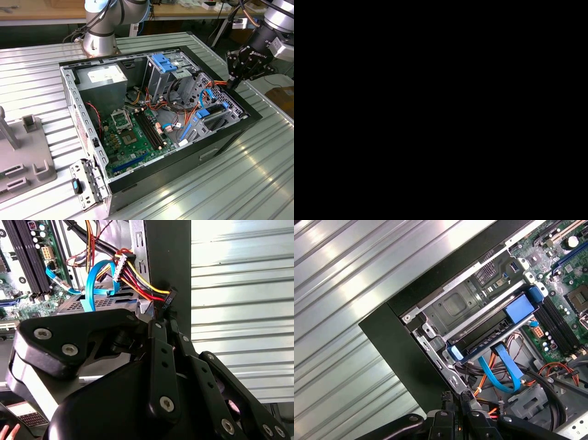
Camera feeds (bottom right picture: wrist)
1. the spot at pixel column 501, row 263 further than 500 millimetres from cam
no
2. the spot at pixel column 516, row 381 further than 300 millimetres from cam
no
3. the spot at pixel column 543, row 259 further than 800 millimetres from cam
no
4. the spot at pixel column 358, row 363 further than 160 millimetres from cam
yes
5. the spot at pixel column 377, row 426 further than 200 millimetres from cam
yes
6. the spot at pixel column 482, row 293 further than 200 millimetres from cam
yes
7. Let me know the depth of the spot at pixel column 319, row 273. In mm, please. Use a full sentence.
Measured from the camera, the spot at pixel column 319, row 273 is 342 millimetres away.
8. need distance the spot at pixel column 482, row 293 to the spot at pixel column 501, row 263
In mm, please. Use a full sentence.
The direct distance between the spot at pixel column 482, row 293 and the spot at pixel column 501, row 263 works out to 128 millimetres.
